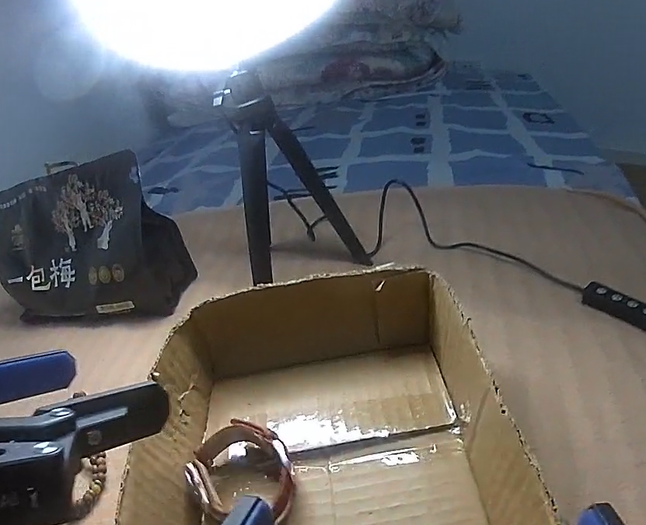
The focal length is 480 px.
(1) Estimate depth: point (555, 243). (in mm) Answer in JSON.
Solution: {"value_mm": 423}
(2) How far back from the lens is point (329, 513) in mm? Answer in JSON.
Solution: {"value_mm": 224}
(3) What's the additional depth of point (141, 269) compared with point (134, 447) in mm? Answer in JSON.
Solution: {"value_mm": 190}
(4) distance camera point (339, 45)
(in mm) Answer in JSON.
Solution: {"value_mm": 1036}
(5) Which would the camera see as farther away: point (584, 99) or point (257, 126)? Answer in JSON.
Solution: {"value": "point (584, 99)"}
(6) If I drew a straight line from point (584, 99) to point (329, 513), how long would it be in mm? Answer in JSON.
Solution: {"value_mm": 1597}
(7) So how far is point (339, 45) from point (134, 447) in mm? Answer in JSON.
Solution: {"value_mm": 1020}
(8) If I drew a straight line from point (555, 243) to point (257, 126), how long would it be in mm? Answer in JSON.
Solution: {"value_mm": 291}
